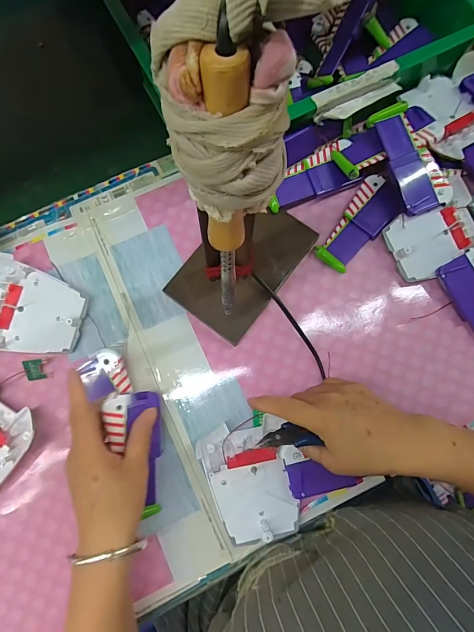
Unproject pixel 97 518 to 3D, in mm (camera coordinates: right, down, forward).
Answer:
(-110, 160, 285)

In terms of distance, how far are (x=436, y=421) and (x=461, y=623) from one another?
0.141 metres

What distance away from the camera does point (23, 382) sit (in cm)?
38.7

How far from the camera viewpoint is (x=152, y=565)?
1.162ft

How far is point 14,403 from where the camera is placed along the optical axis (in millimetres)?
381

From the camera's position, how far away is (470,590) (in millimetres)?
210

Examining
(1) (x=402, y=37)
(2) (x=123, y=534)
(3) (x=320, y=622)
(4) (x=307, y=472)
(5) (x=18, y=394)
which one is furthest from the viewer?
(1) (x=402, y=37)

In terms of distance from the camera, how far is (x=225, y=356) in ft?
1.288

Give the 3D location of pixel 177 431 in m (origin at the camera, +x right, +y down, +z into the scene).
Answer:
(-0.062, 0.120, 0.376)

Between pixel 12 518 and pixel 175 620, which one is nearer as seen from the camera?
pixel 12 518

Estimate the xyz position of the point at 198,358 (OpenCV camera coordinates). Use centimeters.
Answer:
(-4.2, 4.7, 39.6)

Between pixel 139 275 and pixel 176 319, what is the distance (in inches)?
2.67

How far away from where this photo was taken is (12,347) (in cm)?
38.2

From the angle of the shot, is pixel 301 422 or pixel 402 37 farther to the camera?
pixel 402 37

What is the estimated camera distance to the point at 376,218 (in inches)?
15.94

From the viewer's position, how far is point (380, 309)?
15.63 inches

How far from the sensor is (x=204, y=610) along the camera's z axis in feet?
1.274

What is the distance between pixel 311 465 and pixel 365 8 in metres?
0.493

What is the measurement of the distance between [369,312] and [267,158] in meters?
0.275

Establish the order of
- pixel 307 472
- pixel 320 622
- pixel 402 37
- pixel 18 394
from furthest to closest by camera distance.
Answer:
pixel 402 37 → pixel 18 394 → pixel 307 472 → pixel 320 622

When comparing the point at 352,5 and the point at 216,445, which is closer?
the point at 216,445

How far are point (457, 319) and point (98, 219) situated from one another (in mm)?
422

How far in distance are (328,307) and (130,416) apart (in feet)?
0.775
